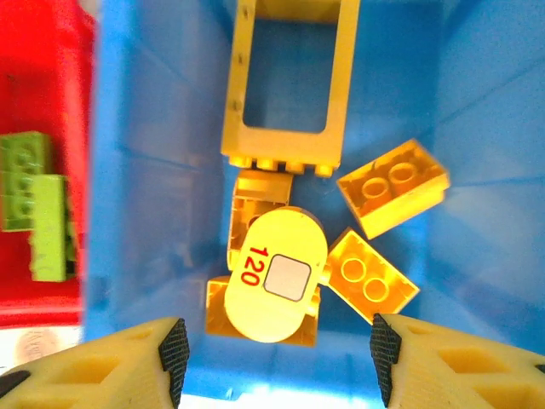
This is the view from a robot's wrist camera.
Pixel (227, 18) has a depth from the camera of 7.6 in.
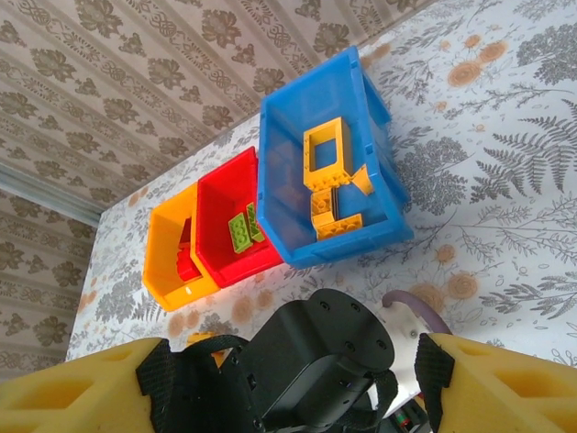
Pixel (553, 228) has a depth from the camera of 13.3 in.
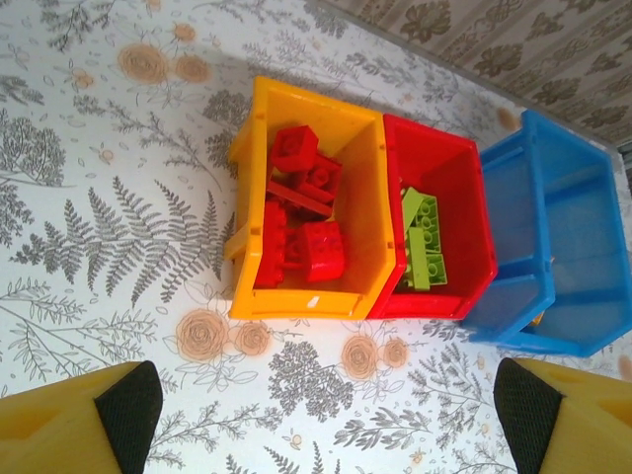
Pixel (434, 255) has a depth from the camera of 15.7 in.
